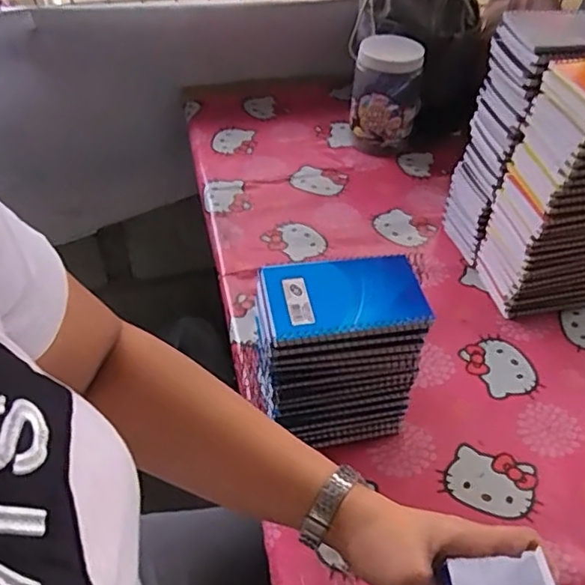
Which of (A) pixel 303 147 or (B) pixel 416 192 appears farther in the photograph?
(A) pixel 303 147

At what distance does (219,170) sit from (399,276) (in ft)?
1.609

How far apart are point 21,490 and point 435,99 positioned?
35.50 inches

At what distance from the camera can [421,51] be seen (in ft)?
2.883

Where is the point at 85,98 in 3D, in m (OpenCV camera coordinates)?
(-0.358, -0.336, 1.037)

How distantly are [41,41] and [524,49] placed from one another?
75.2cm

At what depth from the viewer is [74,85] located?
3.349ft

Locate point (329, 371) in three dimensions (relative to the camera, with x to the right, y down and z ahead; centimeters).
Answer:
(3.1, 6.7, 50.1)

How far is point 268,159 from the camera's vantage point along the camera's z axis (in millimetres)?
936

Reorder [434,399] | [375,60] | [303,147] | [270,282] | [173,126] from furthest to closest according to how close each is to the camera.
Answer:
1. [173,126]
2. [303,147]
3. [375,60]
4. [434,399]
5. [270,282]

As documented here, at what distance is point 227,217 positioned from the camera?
0.830 m

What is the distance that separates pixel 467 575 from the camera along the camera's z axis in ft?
1.146

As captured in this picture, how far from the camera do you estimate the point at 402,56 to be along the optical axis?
2.843 feet

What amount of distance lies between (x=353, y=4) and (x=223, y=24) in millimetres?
228

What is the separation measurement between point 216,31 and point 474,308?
2.177 feet

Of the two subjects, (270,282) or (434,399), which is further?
(434,399)

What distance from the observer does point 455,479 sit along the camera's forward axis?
56.7cm

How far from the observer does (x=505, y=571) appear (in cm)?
35.3

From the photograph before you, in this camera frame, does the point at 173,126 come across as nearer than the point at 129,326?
No

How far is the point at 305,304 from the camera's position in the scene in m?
0.491

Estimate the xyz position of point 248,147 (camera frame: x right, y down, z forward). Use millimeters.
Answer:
(-71, -235, 964)

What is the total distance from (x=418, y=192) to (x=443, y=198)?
0.128ft

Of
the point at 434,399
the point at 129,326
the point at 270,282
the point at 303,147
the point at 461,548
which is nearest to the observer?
the point at 461,548
